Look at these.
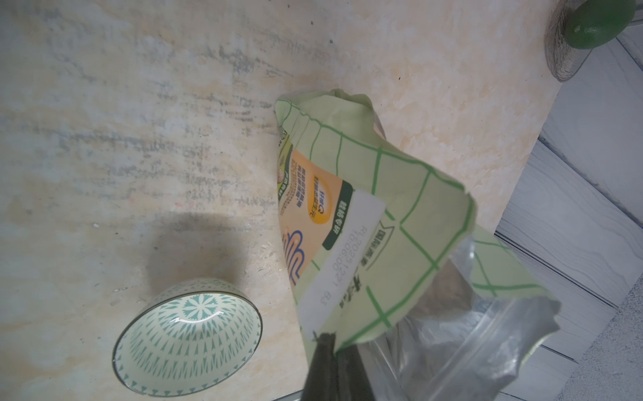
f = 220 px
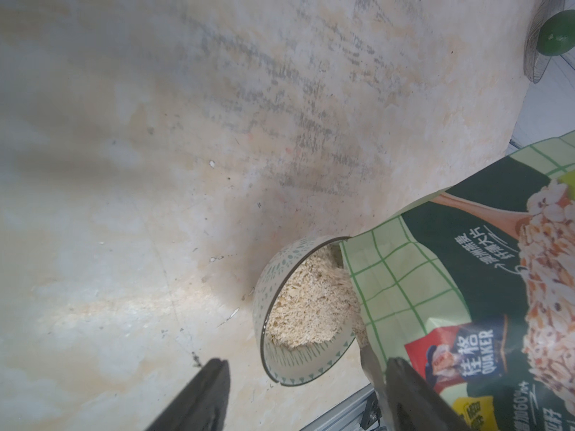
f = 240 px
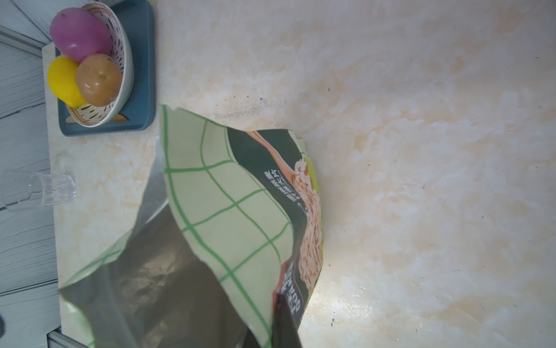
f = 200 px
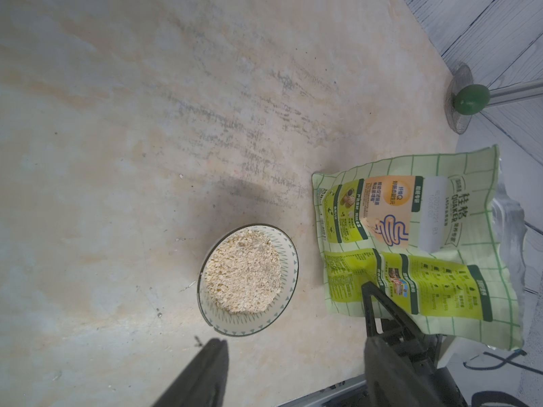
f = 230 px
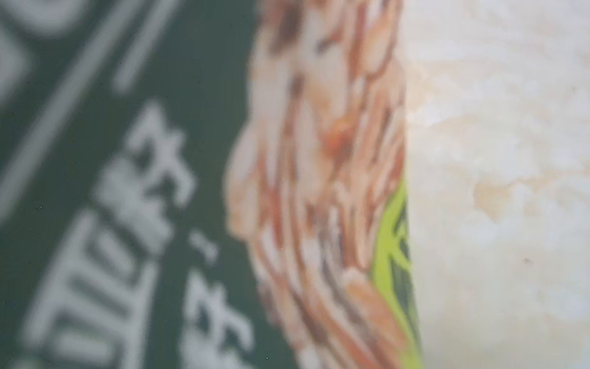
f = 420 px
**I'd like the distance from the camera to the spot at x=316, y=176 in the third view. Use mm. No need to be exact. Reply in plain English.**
About 264mm from the camera.

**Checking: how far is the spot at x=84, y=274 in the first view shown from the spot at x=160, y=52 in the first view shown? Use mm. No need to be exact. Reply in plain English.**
Best guess: 190mm.

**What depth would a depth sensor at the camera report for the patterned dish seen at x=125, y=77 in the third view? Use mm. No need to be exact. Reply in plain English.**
Somewhere near 337mm.

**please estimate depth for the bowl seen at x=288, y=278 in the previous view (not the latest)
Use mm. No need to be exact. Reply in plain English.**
About 275mm from the camera.

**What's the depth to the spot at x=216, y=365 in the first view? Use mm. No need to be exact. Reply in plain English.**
About 241mm.

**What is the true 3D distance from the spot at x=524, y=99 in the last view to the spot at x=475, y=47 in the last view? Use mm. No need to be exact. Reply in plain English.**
That's roughly 38mm.

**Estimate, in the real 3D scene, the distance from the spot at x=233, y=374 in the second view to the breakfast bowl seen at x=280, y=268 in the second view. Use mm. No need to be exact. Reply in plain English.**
I'd say 127mm.

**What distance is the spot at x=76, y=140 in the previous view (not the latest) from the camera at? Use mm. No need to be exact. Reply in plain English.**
Somewhere near 208mm.

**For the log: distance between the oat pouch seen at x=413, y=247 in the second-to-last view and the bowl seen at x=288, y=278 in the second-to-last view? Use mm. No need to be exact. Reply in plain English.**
Approximately 142mm.

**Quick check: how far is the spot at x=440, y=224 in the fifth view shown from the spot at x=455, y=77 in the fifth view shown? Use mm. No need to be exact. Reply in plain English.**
It's about 86mm.

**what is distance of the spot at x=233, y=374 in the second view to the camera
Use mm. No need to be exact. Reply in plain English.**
The spot at x=233, y=374 in the second view sits about 219mm away.

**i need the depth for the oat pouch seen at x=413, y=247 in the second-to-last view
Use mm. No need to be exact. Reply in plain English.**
That's 213mm.

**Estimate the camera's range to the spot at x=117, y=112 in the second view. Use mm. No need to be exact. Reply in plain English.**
Somewhere near 131mm.

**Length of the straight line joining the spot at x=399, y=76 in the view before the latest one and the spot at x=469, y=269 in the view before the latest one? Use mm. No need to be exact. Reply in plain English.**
Close to 395mm.

